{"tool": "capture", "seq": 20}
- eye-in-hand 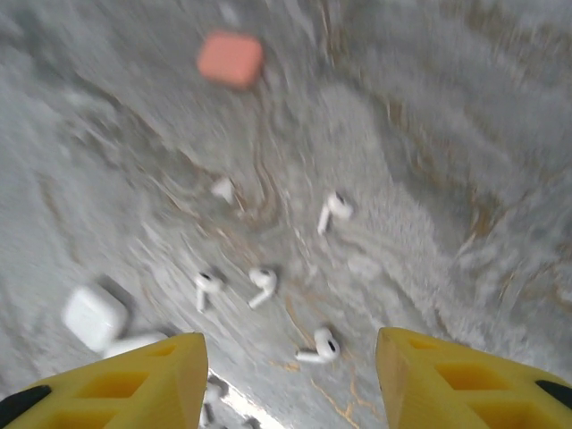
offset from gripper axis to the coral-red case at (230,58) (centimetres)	5 left, then 6 up
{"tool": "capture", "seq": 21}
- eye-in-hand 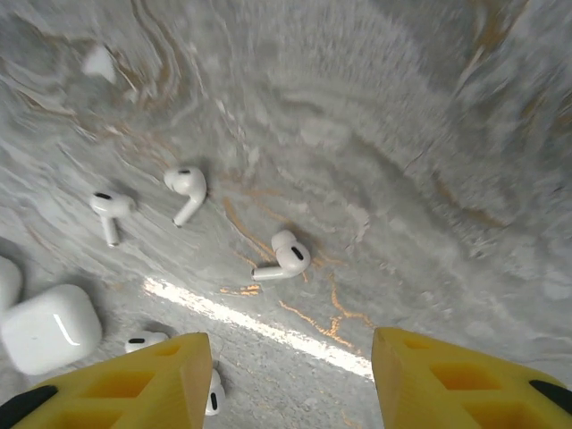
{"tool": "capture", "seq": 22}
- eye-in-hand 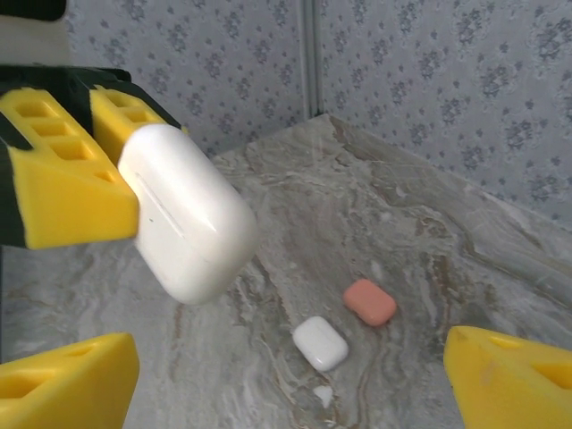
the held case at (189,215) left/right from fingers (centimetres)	3 left
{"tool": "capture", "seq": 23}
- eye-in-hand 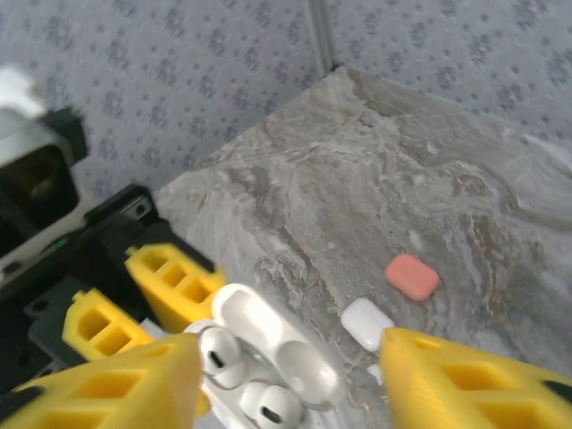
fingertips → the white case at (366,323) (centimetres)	32
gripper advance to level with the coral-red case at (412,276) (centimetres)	27
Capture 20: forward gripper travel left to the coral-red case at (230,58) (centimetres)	26
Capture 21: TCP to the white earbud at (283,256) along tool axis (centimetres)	7
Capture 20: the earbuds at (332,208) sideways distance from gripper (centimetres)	3 right
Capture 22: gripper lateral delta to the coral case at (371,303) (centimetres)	10 right
